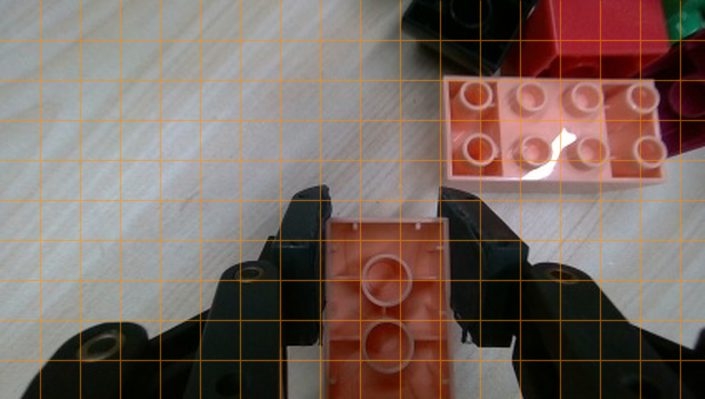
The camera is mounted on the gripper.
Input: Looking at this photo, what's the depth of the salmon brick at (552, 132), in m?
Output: about 0.106 m
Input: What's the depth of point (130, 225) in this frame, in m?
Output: about 0.120 m
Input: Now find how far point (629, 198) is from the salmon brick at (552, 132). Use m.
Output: about 0.044 m
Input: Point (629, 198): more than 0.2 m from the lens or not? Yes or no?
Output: no
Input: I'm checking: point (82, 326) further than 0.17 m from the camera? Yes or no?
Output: no
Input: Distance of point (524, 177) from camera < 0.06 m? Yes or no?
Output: no
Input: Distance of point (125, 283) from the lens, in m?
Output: about 0.117 m
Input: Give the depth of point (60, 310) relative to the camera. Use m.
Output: about 0.116 m
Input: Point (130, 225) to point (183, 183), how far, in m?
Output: about 0.022 m
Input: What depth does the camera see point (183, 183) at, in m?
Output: about 0.122 m
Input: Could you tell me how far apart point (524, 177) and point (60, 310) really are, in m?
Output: about 0.151 m
